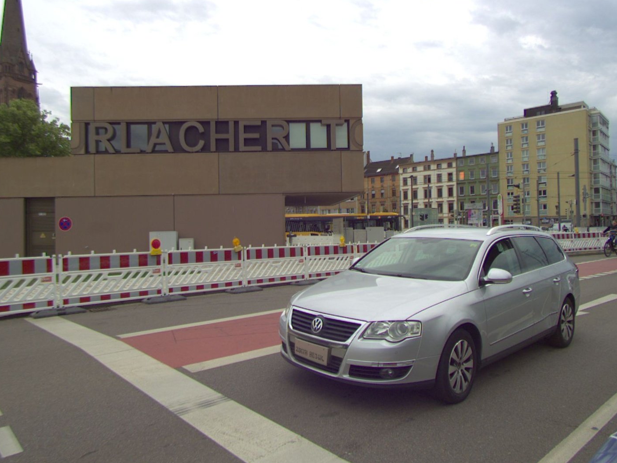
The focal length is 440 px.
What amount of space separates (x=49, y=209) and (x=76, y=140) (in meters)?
3.19

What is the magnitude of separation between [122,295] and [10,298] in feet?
8.40

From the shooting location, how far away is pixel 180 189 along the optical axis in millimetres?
18649

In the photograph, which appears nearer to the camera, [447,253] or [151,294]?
[447,253]

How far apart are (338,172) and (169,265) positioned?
11.2 meters

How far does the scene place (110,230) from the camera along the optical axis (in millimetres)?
18339

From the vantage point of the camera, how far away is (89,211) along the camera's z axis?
717 inches

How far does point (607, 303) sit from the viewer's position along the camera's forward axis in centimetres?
881

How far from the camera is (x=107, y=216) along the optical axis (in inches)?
721

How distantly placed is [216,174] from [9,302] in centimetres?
1111

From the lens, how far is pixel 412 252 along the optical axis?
20.2 feet

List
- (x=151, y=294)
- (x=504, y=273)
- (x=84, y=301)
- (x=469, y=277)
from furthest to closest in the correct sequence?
(x=151, y=294) > (x=84, y=301) > (x=504, y=273) > (x=469, y=277)

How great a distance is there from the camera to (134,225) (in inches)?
726

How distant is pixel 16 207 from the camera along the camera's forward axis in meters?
17.9

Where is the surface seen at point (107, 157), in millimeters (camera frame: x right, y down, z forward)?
(-8732, -3103, 18304)

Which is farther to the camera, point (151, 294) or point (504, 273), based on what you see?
point (151, 294)

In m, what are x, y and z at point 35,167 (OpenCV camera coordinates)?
(-11.82, -2.68, 17.97)

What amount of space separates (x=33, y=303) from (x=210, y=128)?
494 inches

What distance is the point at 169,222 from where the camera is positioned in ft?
61.1

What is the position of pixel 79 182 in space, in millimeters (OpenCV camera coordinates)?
(-9939, -2024, 18176)

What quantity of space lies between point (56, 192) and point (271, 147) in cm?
954

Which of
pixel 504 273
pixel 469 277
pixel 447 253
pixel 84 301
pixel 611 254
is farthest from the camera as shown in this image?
pixel 611 254

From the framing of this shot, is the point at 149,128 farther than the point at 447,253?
Yes
